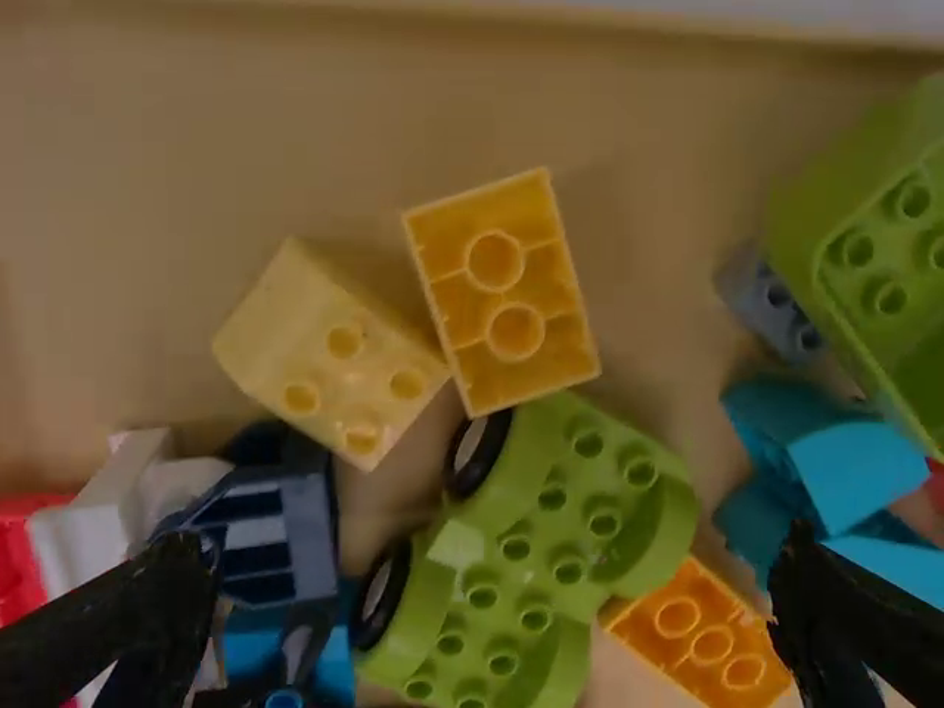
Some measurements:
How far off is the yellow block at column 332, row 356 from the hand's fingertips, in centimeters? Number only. 6.0
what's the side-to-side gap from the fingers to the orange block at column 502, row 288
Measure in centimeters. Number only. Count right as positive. 0.3
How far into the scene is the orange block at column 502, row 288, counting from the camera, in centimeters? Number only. 12.9
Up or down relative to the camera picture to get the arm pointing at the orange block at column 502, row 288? up
